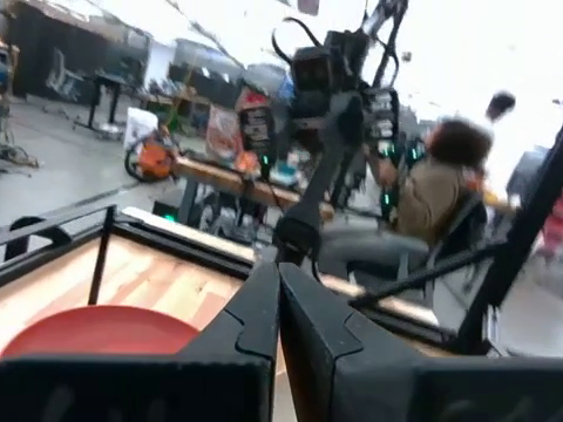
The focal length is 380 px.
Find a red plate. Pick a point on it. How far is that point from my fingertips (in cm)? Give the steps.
Where the fingertips would meet: at (282, 281), depth ≈ 11.0 cm
Red plate: at (122, 329), depth ≈ 39.4 cm
Ahead = object depth - fingertip depth = 39.4 - 11.0 = 28.4 cm
Right of the fingertips ≈ -14.0 cm
Down from the fingertips ≈ 10.1 cm
Distance = sqrt(ahead^2 + right^2 + down^2) = sqrt(28.4^2 + (-14.0)^2 + 10.1^2) = 33.2 cm
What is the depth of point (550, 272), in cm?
429.4
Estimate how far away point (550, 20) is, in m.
3.614
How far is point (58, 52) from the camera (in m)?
5.097
